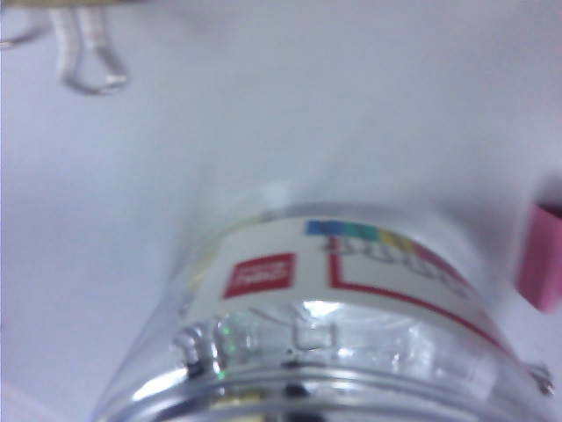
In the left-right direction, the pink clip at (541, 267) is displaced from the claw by 7.4 centimetres right.
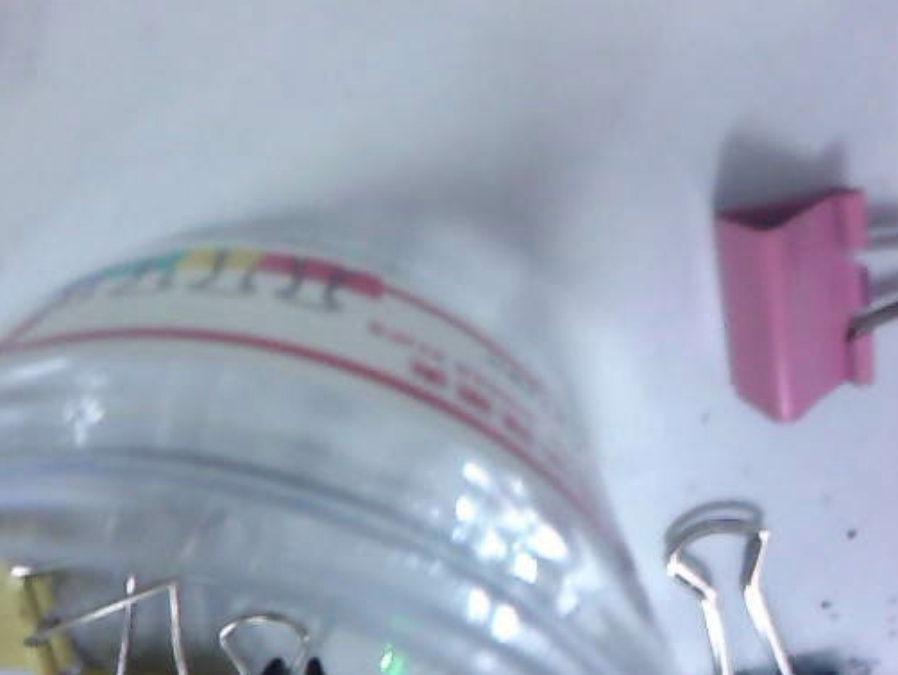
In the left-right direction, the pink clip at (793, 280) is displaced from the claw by 5.8 centimetres right.
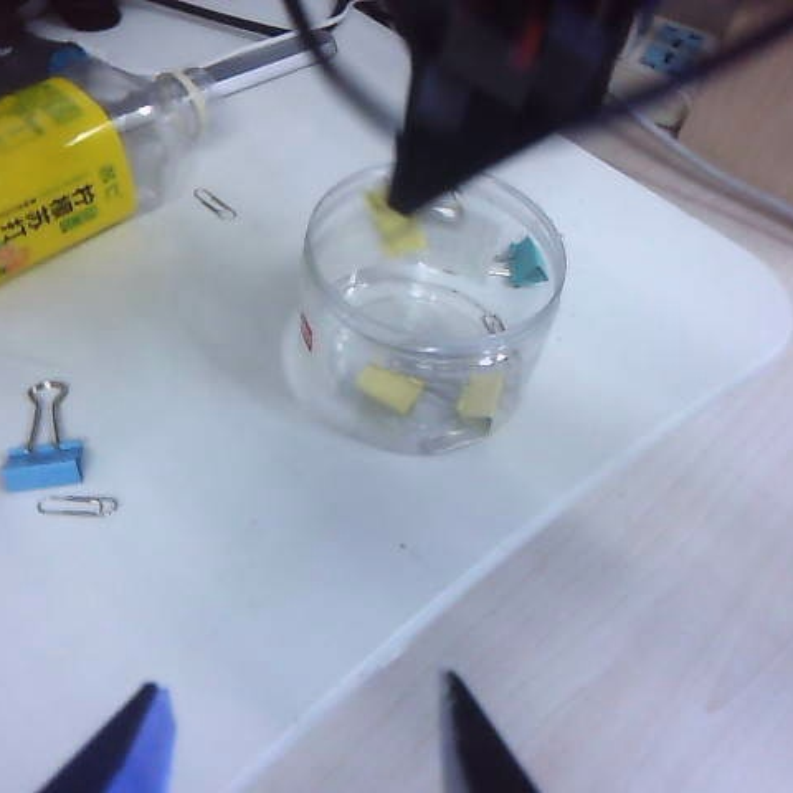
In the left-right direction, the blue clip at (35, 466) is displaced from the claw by 11.5 centimetres left.
